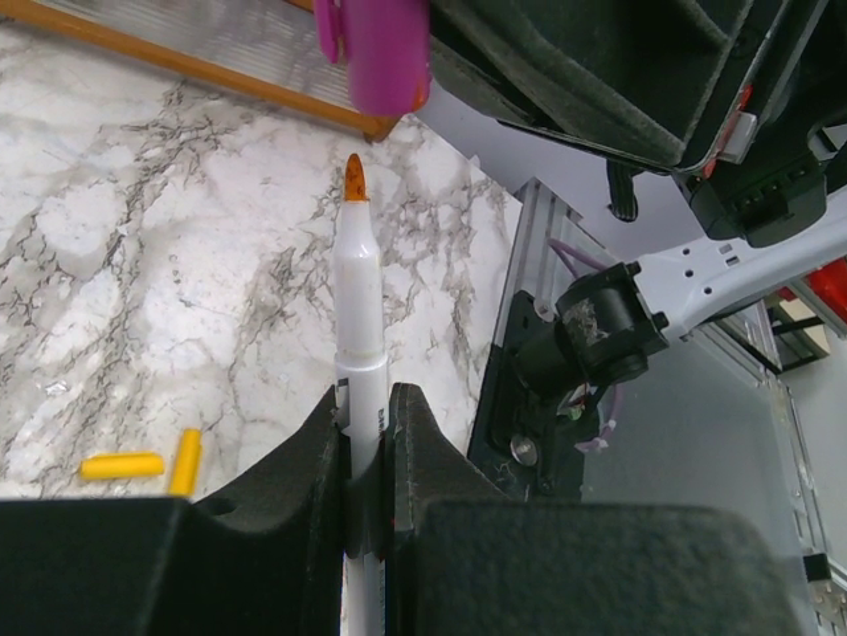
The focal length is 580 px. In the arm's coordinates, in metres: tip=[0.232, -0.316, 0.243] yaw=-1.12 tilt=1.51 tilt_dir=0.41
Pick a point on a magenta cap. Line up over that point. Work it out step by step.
Magenta cap: pixel (377, 45)
Going straight down, the gripper lands at: (151, 570)
Error right in the image: about -0.048 m (as if seen from straight overhead; perspective puts the point's pixel right of the landing spot)
Error up in the image: about -0.003 m
Image right, in the arm's axes = (cos(yaw), sin(yaw)) = (cos(-1.12), sin(-1.12)) = (0.436, -0.900)
Image up, in the arm's axes = (-sin(yaw), cos(yaw)) = (0.900, 0.436)
Move = error right * image right + error up * image up = -0.048 * (0.436, -0.900) + (-0.003) * (0.900, 0.436) = (-0.024, 0.042) m
New position = tip + move = (0.232, -0.316) + (-0.024, 0.042) = (0.208, -0.274) m
Length of the move = sqrt((-0.024)^2 + 0.042^2) = 0.048 m
Already lined up (within 0.02 m)? 0.048 >= 0.02, so no
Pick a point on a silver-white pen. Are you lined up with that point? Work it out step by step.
Silver-white pen: pixel (360, 305)
Going straight down, the gripper lands at: (151, 570)
Error right in the image: about -0.031 m (as if seen from straight overhead; perspective puts the point's pixel right of the landing spot)
Error up in the image: about -0.013 m (as if seen from straight overhead; perspective puts the point's pixel above the landing spot)
Image right, in the arm's axes = (cos(yaw), sin(yaw)) = (cos(-1.12), sin(-1.12)) = (0.436, -0.900)
Image up, in the arm's axes = (-sin(yaw), cos(yaw)) = (0.900, 0.436)
Move = error right * image right + error up * image up = -0.031 * (0.436, -0.900) + (-0.013) * (0.900, 0.436) = (-0.025, 0.022) m
New position = tip + move = (0.232, -0.316) + (-0.025, 0.022) = (0.207, -0.294) m
Length of the move = sqrt((-0.025)^2 + 0.022^2) = 0.033 m
Lined up (within 0.02 m)? 0.033 >= 0.02, so no
